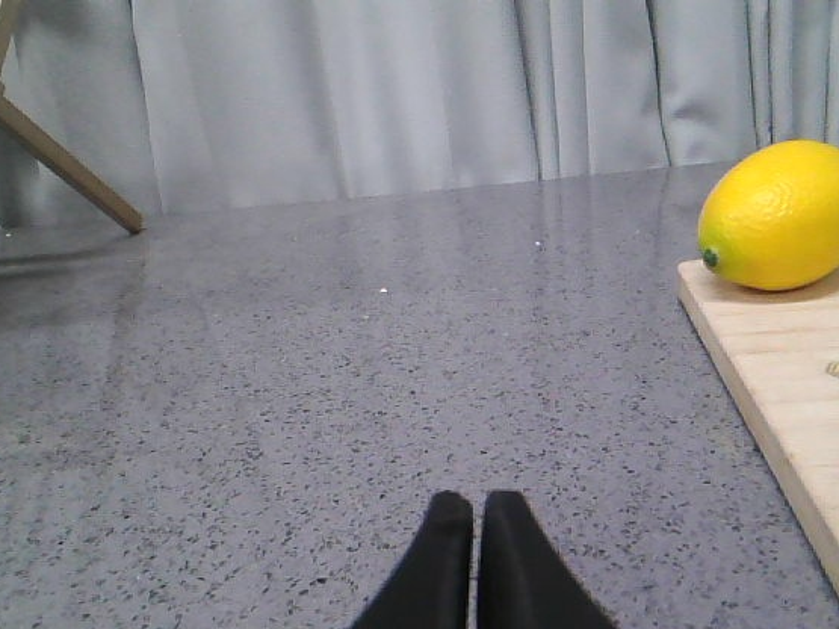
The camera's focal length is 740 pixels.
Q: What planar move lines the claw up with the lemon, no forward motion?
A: right 14.1 cm, up 0.4 cm
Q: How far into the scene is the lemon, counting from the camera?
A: 33.4 cm
